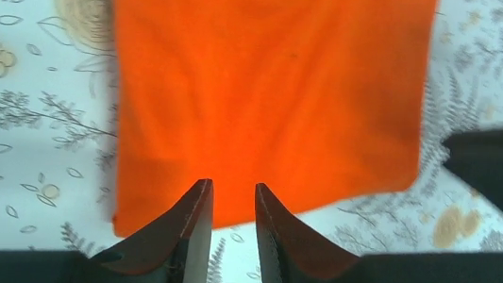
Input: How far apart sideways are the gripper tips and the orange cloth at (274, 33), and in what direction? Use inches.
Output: right: 0.9
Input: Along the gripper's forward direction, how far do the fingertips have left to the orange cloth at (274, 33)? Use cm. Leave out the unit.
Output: 10.1
